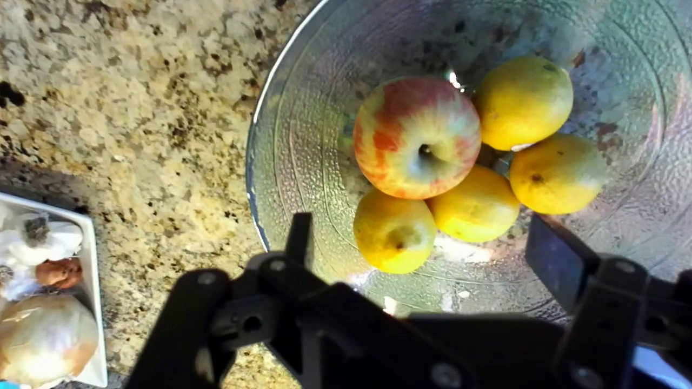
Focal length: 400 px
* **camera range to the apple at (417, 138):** 23.5 cm
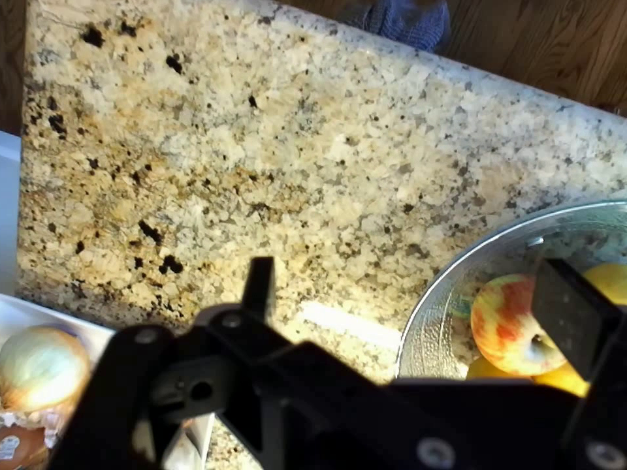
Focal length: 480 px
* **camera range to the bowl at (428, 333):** 41.2 cm
